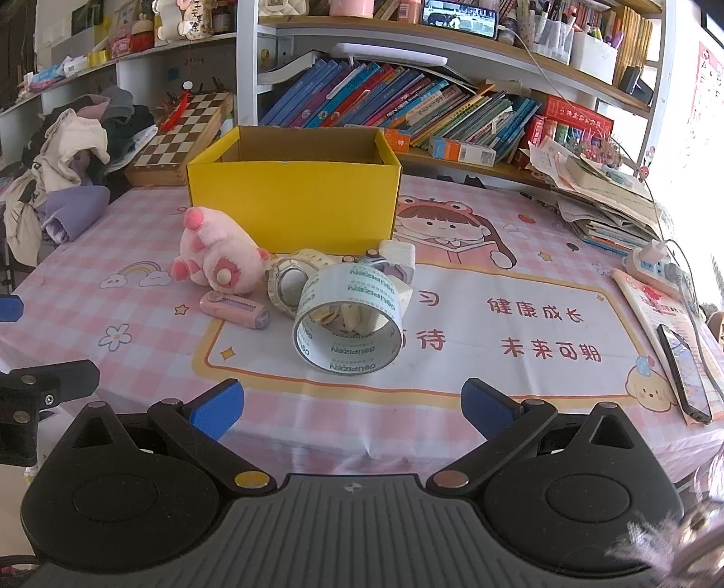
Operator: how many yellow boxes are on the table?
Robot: There is one yellow box on the table.
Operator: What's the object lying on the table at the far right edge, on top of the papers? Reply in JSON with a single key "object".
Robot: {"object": "smartphone"}
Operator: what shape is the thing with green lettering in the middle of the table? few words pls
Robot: a short hollow cylinder, like a ring
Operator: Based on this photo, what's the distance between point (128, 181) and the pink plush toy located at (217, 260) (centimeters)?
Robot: 46.8
